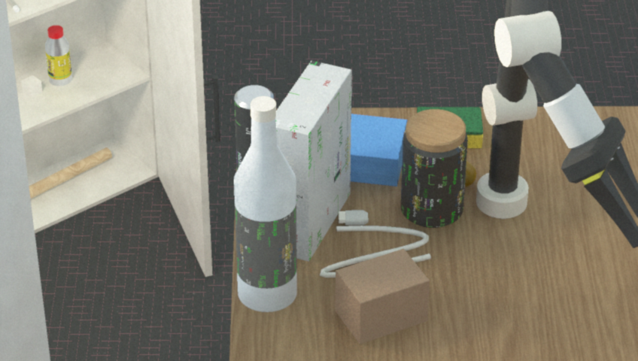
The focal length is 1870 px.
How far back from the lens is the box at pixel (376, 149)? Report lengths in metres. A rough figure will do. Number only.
2.6
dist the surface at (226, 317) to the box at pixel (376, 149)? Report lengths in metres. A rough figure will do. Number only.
1.0
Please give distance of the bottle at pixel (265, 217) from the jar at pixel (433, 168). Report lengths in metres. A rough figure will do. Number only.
0.3
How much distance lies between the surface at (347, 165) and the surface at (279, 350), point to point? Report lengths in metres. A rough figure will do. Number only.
0.3
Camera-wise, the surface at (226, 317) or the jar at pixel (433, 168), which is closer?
jar at pixel (433, 168)
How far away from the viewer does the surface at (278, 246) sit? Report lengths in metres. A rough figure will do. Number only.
2.3
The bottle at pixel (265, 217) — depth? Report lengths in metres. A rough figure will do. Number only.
2.3
